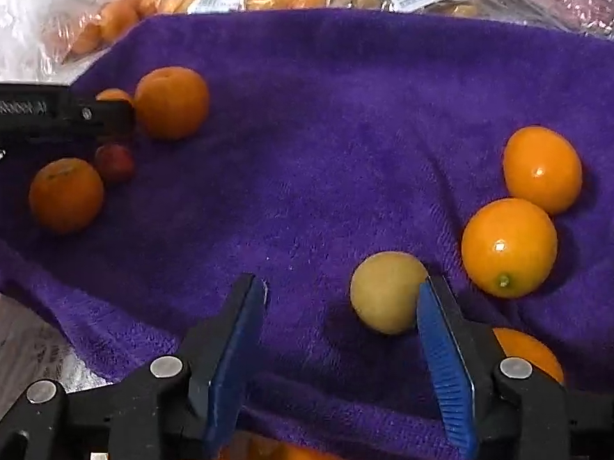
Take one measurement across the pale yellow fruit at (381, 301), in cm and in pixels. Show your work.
Actual span ≈ 2.7 cm
Endpoints: (374, 330), (396, 251)
Apparent span = √((396 - 374)² + (330 - 251)²) = 82 px
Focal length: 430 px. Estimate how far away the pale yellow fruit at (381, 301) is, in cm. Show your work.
Distance = focal length × actual span / apparent span = 430 × 2.7 / 82 = 14.2 cm
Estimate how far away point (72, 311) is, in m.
0.12
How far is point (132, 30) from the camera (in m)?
0.28
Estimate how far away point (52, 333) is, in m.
0.16
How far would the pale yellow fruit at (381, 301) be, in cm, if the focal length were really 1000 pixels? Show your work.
Distance = focal length × actual span / apparent span = 1000 × 2.7 / 82 = 32.9 cm
